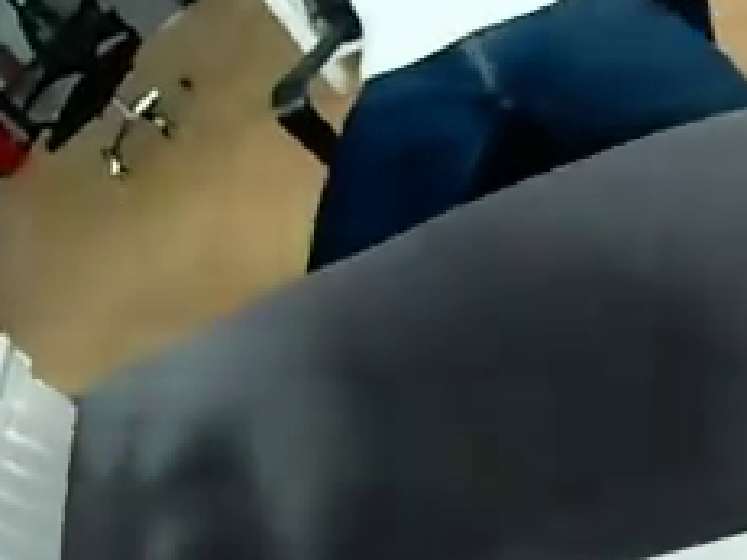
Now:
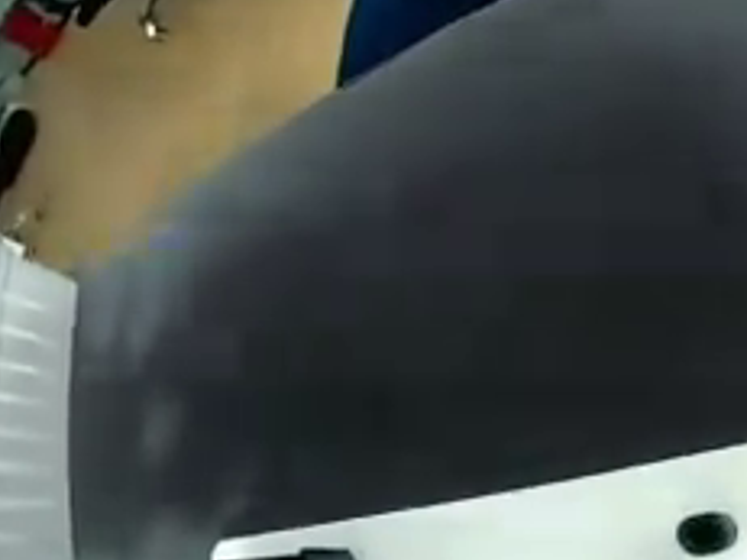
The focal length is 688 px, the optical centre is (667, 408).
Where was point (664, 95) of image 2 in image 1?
[622, 281]
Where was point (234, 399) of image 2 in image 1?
[243, 519]
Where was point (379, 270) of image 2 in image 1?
[385, 415]
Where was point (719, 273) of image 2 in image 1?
[667, 420]
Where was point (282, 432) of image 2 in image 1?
[291, 548]
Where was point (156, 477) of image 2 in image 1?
out of view
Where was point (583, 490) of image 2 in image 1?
out of view
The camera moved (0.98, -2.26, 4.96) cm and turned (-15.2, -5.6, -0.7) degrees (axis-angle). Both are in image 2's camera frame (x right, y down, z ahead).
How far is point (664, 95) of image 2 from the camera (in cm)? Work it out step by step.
Same point in image 1: (622, 281)
Lens distortion: too large to triangulate
Depth by eye ≈ 19.5 cm
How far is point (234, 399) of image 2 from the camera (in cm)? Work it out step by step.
Same point in image 1: (243, 519)
Lens distortion: too large to triangulate
Depth by eye ≈ 24.0 cm
